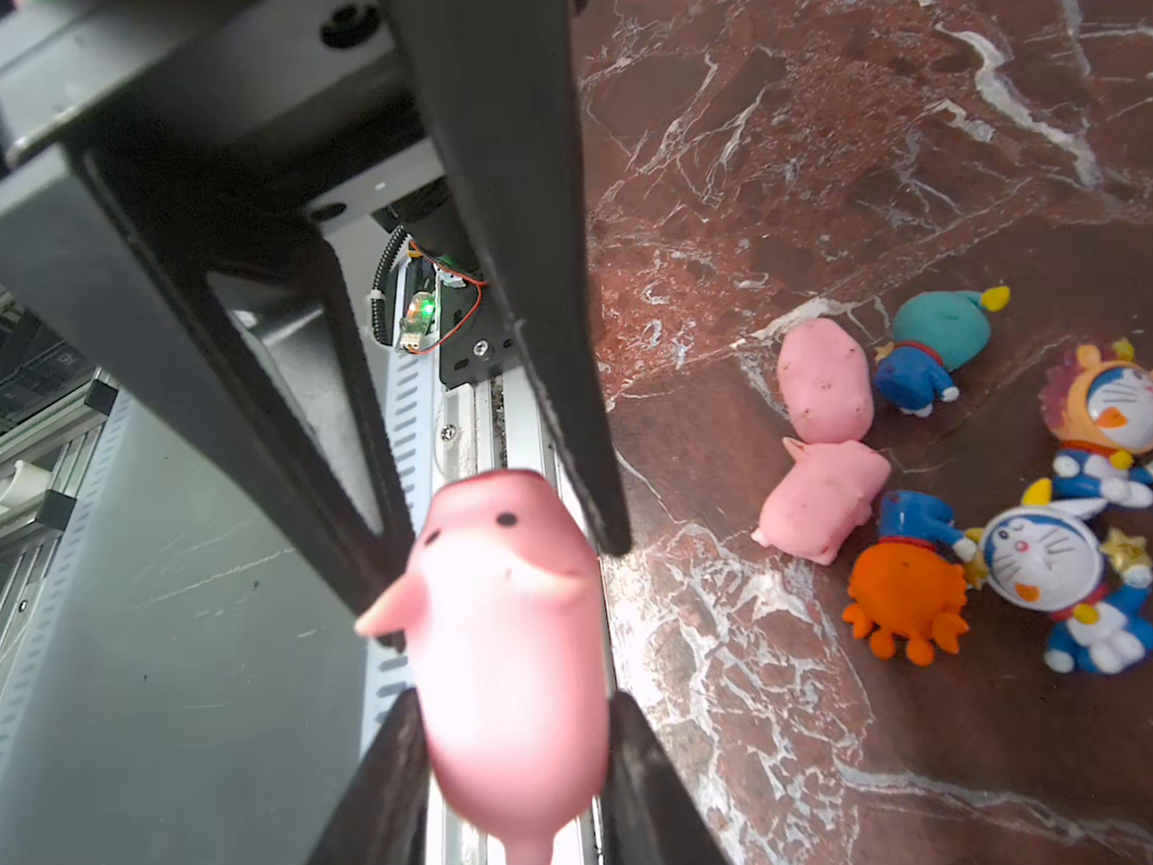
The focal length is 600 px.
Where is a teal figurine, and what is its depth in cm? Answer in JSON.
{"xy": [942, 332], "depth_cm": 21.9}
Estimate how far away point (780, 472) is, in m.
0.250
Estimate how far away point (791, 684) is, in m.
0.213
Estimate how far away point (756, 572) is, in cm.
23.6
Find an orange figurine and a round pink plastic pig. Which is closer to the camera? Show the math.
Orange figurine: pixel (907, 584), depth ≈ 18.7 cm
Round pink plastic pig: pixel (490, 603), depth ≈ 7.9 cm
Comparison: 7.9 < 18.7
Answer: round pink plastic pig
